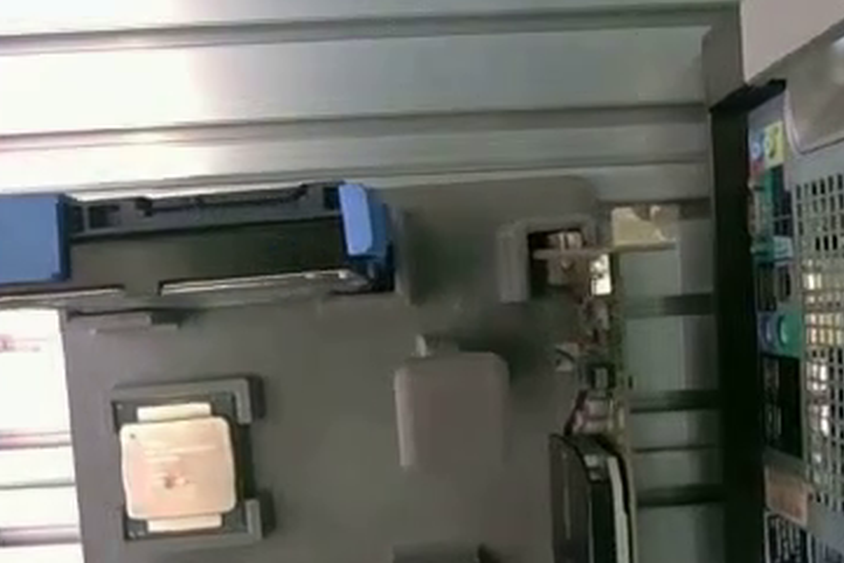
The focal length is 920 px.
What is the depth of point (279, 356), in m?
0.37
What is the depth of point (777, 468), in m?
0.35
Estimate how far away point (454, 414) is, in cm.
23.4
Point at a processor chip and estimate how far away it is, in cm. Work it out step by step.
Location: (178, 445)
Edges: (173, 404), (183, 530)
Apparent span = √((183 − 173)² + (530 − 404)²) = 126 px
Physical span ≈ 4.9 cm
Distance from the camera = focal length × physical span ÷ apparent span = 920 × 4.9 ÷ 126 = 35.8 cm
